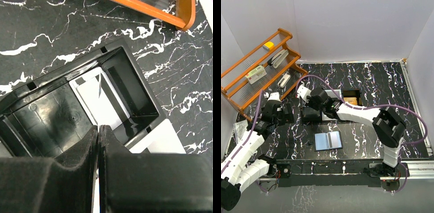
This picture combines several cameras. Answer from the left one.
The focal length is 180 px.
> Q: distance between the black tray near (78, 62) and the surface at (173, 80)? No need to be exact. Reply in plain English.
Straight-line distance, the black tray near (78, 62) to the surface at (173, 80): 23 centimeters.
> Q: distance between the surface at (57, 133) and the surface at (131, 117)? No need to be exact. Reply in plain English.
Straight-line distance, the surface at (57, 133) to the surface at (131, 117): 12 centimeters.
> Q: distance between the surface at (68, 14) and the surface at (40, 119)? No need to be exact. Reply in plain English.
Straight-line distance, the surface at (68, 14) to the surface at (40, 119): 17 centimeters.
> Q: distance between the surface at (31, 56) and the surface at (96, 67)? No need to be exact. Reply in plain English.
Straight-line distance, the surface at (31, 56) to the surface at (96, 67): 9 centimeters.
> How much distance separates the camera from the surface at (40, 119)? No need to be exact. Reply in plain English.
The distance between the lens and the surface at (40, 119) is 24 centimeters.
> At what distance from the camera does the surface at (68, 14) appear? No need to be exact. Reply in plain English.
The distance between the lens and the surface at (68, 14) is 27 centimeters.
